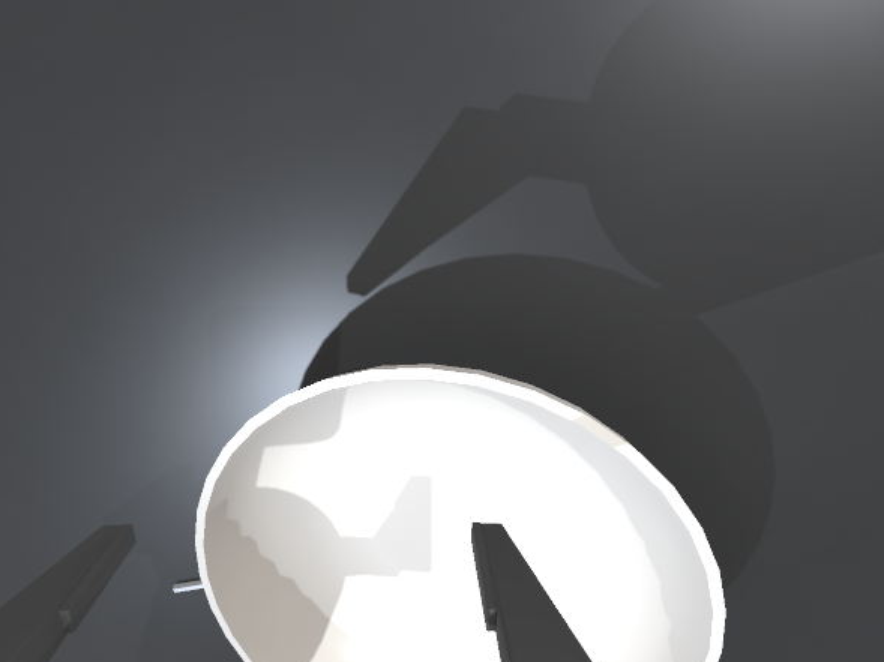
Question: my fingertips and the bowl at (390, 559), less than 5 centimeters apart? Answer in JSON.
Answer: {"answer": false}

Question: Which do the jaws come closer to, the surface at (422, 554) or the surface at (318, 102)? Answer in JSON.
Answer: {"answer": "surface at (422, 554)"}

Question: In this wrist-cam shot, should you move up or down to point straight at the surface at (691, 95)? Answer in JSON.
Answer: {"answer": "up"}

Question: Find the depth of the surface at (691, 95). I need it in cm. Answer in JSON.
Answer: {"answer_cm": 13.7}

